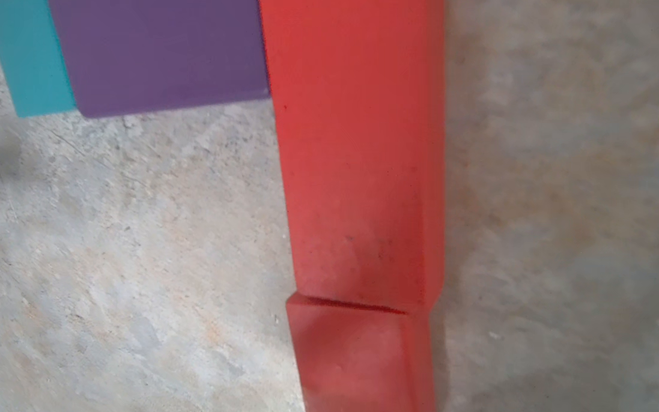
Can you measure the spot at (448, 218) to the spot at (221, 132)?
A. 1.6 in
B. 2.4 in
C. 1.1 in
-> B.
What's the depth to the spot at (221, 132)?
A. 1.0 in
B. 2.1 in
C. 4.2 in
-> C.
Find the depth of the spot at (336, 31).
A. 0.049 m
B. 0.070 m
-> B.
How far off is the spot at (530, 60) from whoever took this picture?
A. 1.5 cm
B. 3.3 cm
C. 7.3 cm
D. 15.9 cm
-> C.
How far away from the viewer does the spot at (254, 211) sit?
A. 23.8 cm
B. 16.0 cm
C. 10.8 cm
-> C.
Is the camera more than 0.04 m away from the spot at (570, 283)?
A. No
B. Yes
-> B.
